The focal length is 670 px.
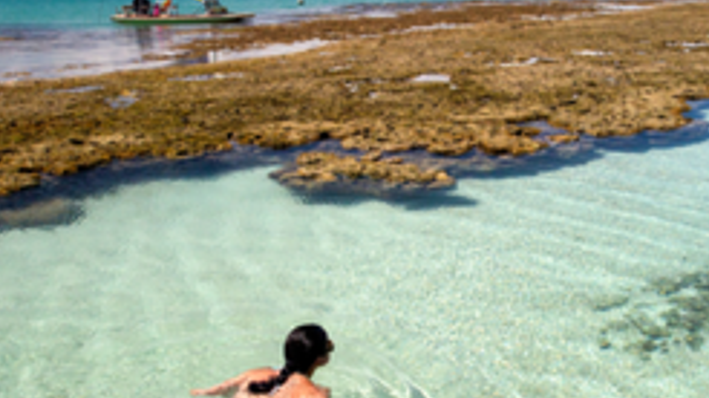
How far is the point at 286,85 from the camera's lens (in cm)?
2038

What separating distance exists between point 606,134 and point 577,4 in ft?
148

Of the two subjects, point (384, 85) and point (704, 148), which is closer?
point (704, 148)

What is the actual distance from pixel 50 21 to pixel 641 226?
189 feet

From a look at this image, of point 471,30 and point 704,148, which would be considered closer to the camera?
point 704,148

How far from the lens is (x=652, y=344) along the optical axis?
5995 millimetres

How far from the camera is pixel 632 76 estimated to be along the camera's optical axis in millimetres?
18947

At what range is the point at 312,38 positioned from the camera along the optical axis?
35249mm

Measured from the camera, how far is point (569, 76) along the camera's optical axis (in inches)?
758

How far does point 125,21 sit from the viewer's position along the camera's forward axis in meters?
45.6

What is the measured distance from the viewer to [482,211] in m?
9.84

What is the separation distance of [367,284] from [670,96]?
11547 mm

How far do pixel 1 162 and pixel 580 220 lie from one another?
393 inches

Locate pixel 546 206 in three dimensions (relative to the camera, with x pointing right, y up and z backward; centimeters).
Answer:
(294, -10, -982)

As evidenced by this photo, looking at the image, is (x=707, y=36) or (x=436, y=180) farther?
(x=707, y=36)

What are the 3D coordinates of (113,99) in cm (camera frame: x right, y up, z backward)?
(-585, 239, -1951)

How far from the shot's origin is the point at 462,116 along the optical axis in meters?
14.7

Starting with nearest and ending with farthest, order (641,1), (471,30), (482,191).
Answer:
(482,191), (471,30), (641,1)

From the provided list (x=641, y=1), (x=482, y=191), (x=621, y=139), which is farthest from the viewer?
(x=641, y=1)

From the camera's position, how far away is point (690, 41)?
85.6 ft

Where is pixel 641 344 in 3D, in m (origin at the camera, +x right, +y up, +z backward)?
(2.81, -1.40, -6.02)

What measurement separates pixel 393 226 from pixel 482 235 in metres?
1.31

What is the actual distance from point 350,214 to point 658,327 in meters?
5.07
